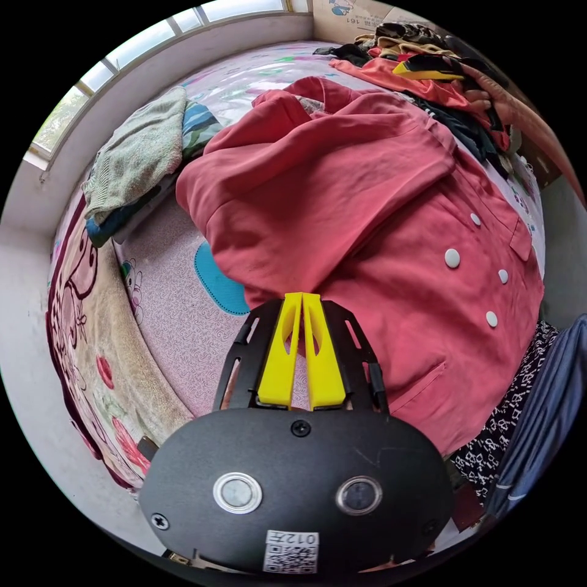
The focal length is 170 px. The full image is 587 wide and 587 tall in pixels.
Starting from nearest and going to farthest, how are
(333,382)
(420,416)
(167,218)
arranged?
(333,382)
(420,416)
(167,218)

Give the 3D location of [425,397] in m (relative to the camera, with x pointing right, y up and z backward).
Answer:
(0.169, -0.128, -0.160)

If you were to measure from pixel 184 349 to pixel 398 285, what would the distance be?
30.1 centimetres

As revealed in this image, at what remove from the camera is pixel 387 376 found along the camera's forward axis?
0.545 ft

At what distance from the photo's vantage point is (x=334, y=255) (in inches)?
6.96

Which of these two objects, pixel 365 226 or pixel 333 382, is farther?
pixel 365 226

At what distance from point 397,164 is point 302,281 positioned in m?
0.219

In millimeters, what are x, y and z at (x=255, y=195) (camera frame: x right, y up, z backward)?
(-44, 113, -169)

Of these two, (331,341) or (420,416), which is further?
(420,416)

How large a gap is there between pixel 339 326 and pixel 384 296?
0.125 metres

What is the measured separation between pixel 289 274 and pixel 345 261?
0.216 feet

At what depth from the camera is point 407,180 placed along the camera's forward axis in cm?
17.0

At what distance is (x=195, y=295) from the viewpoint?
8.61 inches

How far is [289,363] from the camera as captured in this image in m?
0.075

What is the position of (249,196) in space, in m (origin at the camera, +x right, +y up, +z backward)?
(-0.050, 0.112, -0.167)

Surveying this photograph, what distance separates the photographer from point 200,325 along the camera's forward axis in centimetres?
21.5

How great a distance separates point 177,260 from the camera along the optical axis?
223 millimetres

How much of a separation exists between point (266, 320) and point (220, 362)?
160mm

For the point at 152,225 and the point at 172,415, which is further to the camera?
the point at 152,225

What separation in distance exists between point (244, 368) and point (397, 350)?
0.175m

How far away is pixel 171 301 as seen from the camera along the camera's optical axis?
0.725 ft

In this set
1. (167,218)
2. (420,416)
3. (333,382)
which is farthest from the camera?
(167,218)

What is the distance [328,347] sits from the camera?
83 mm
